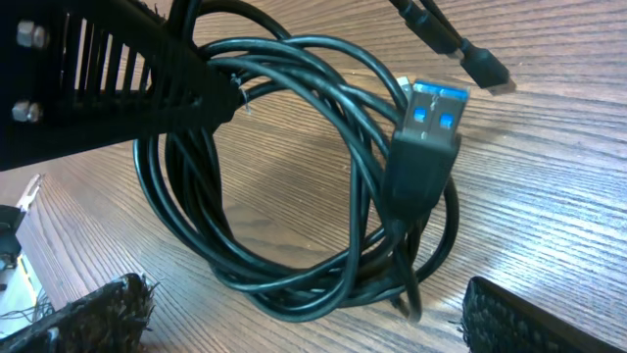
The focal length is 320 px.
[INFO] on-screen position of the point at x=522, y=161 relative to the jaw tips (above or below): Above
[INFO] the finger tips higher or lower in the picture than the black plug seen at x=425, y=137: Lower
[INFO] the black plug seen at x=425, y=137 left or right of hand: Right
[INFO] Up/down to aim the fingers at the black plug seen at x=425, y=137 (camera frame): Up
